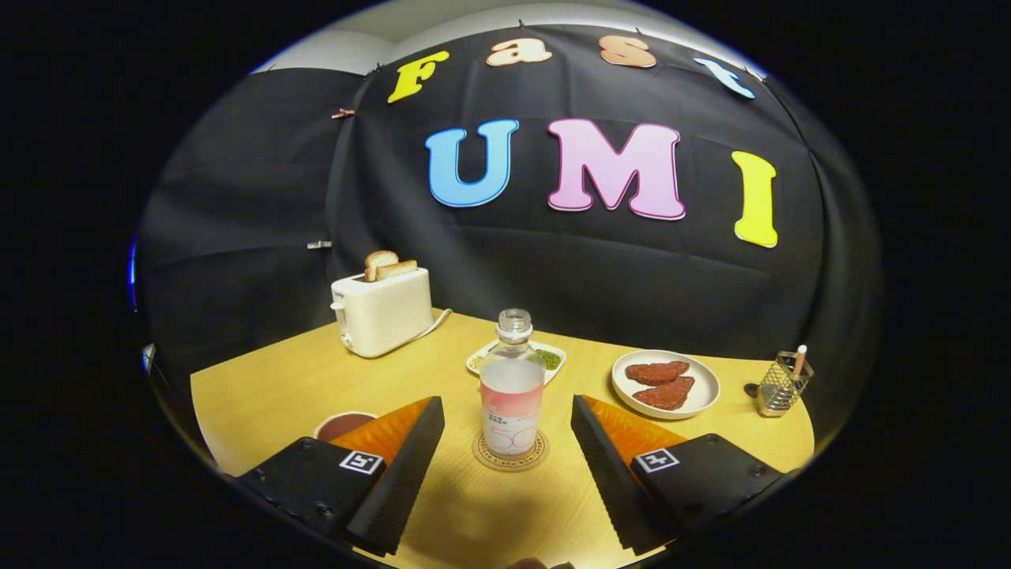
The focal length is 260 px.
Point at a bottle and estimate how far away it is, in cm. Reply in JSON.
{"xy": [512, 387], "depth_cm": 19.1}
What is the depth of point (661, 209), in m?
0.498
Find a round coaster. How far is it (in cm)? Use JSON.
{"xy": [512, 463], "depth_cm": 22.1}
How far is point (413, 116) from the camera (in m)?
0.659
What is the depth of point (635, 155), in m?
0.482
